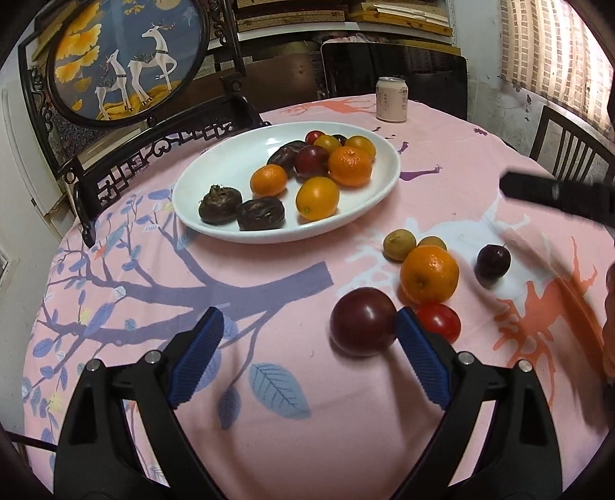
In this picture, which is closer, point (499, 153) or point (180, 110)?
point (499, 153)

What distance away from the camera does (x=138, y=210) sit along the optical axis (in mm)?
282

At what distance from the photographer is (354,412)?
0.347 ft

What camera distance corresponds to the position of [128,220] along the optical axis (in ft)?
0.901

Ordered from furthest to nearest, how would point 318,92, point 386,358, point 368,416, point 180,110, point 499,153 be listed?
point 318,92 → point 180,110 → point 499,153 → point 386,358 → point 368,416

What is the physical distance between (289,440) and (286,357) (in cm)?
5.4

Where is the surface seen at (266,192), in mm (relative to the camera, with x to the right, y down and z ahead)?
(-39, -50, 224)

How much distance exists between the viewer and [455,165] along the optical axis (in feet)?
0.866

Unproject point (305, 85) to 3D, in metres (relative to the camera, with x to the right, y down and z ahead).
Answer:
(-0.009, -0.765, 0.962)

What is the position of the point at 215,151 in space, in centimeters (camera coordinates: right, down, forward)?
(-13.0, -13.2, 30.0)

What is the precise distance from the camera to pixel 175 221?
0.247 m

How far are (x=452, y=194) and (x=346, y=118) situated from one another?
30.2cm

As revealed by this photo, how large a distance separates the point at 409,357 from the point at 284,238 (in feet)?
0.374

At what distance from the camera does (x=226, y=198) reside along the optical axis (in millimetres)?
208

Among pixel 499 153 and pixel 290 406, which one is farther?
pixel 499 153

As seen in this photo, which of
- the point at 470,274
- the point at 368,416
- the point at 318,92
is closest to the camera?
the point at 368,416

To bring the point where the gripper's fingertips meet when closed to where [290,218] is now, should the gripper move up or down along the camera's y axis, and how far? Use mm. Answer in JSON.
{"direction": "up", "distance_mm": 58}

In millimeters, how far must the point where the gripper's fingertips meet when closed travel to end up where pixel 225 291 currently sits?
77

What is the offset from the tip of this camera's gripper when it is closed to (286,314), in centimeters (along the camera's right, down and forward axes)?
(-1.4, 1.3, 2.6)

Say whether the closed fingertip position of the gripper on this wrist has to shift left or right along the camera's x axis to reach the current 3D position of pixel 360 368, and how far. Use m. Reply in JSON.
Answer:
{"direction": "right", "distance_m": 0.032}

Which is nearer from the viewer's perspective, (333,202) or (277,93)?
(333,202)

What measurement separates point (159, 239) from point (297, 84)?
3.460 ft

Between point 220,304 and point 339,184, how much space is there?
0.167 meters

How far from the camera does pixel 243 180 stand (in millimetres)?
279

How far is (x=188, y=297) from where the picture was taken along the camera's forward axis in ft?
0.567

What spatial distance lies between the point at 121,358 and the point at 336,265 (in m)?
0.199

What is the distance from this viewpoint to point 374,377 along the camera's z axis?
119 mm
